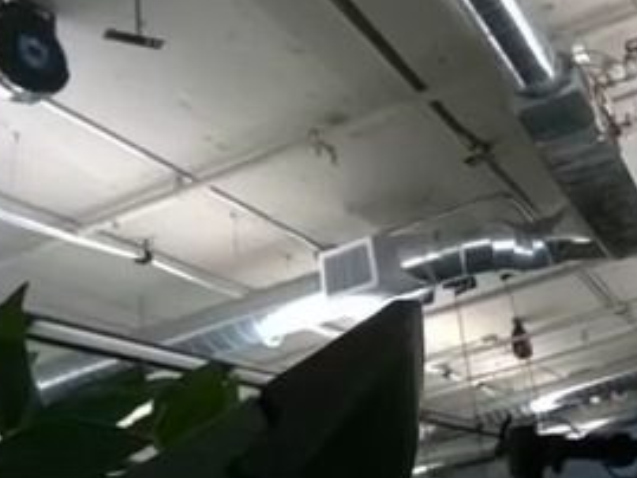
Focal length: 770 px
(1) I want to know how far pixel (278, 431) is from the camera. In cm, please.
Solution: 7.1 cm.
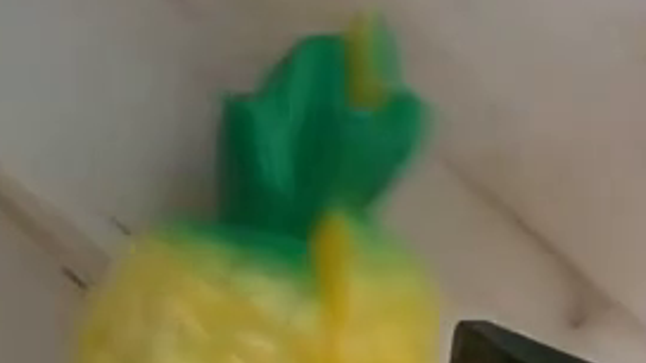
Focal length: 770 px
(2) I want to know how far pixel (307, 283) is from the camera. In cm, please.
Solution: 9.4 cm.
